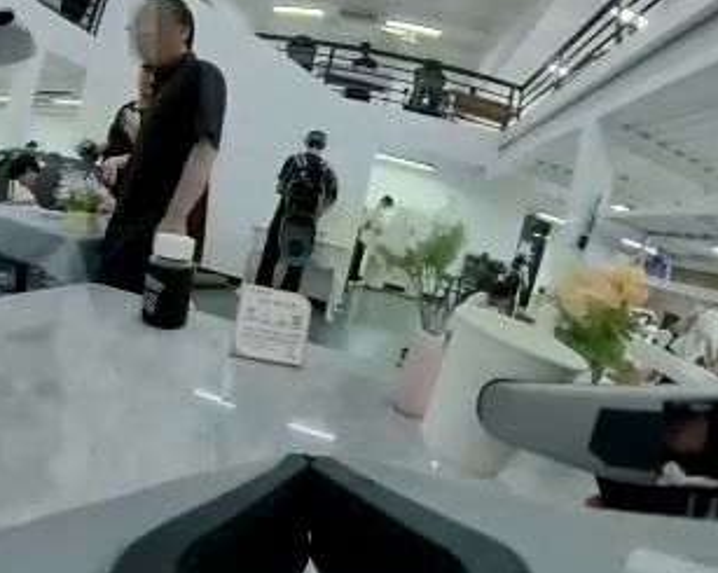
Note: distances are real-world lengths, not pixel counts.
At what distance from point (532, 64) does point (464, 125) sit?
1.615 m

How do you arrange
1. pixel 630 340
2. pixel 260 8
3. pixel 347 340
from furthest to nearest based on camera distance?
pixel 260 8 > pixel 347 340 > pixel 630 340

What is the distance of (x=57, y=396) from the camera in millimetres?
296

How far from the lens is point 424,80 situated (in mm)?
4912

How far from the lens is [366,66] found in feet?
16.135

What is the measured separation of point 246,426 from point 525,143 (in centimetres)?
475.5

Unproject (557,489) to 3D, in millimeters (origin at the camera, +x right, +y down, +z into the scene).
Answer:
(266, 264, 405)

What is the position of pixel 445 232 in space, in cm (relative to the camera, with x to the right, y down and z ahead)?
(11.5, -7.1, 46.4)

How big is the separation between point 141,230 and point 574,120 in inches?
141.60

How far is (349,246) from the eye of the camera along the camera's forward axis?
3750 millimetres

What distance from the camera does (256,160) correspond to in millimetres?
3514

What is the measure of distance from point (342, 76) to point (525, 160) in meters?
2.897

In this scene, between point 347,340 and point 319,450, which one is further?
point 347,340

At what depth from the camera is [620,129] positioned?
2.768m

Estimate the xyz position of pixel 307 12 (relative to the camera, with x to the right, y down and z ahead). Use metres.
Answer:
(-0.843, -5.215, 5.671)

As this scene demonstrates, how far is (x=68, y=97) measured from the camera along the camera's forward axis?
336.1 cm

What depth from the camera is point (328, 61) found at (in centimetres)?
484.2

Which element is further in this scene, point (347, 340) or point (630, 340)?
point (347, 340)

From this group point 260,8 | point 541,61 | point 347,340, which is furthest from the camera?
point 260,8

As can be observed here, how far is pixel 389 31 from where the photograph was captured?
576.5 centimetres

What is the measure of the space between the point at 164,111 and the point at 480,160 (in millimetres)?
4885

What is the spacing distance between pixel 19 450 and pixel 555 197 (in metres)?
6.516

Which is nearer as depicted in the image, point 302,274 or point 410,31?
point 302,274
